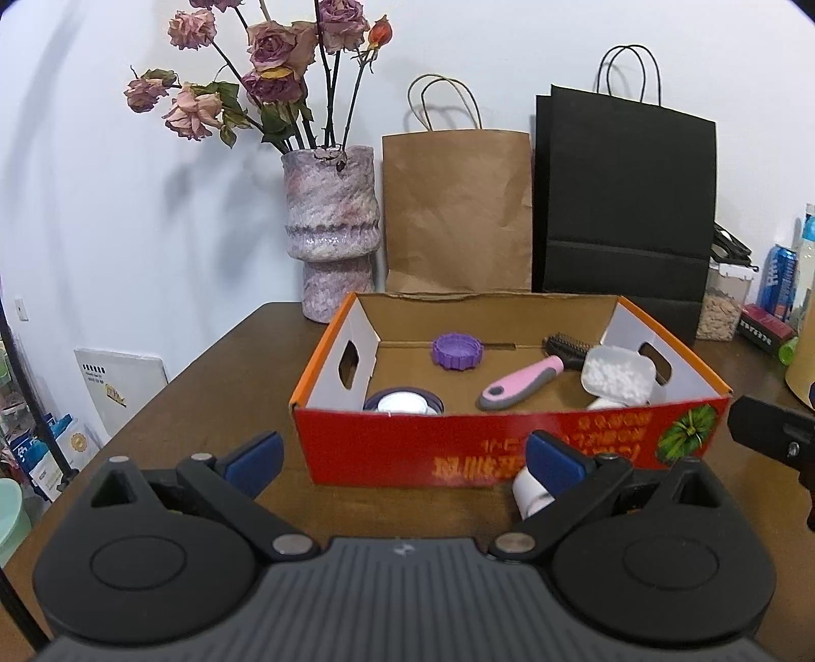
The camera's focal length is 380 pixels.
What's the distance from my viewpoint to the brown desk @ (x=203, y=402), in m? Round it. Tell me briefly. The brown desk @ (x=203, y=402) sits 0.36 meters from the camera.
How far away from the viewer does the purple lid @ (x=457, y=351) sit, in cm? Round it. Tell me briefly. The range from the camera to the purple lid @ (x=457, y=351) is 40 centimeters.
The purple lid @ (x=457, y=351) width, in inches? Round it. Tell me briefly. Edge to edge, the purple lid @ (x=457, y=351) spans 2 inches.
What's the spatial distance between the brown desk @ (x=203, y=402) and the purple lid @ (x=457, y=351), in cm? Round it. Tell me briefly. The distance of the brown desk @ (x=203, y=402) from the purple lid @ (x=457, y=351) is about 28 centimeters.
